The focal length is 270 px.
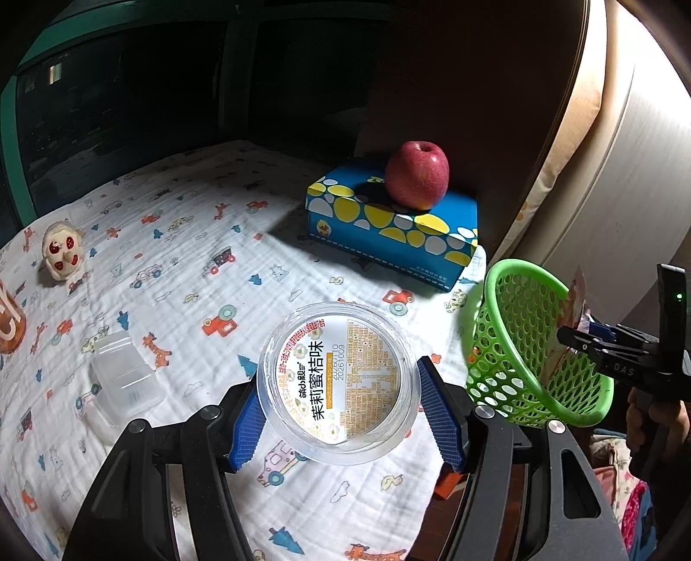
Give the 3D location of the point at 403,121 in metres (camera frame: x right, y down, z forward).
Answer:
(0.095, -0.281, 0.359)

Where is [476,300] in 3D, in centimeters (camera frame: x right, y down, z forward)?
(17.7, 0.9, 32.8)

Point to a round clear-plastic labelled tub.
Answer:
(339, 380)

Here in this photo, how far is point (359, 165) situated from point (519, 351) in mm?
450

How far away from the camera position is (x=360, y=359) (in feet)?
0.372

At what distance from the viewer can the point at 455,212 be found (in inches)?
12.76

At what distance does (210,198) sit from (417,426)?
479 millimetres

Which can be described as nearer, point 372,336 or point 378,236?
point 372,336

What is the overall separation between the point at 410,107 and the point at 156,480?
482 millimetres

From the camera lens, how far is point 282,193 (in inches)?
18.13

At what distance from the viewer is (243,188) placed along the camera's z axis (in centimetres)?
46.1

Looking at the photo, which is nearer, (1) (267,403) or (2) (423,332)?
(1) (267,403)

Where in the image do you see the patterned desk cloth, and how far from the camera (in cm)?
[182, 242], 33.5 cm

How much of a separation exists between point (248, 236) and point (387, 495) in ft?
1.178

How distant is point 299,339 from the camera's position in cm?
10.9

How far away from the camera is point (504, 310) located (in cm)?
40.4

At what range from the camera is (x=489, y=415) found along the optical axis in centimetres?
7.1

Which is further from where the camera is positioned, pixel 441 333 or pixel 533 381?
pixel 441 333

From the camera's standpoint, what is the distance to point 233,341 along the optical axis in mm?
250
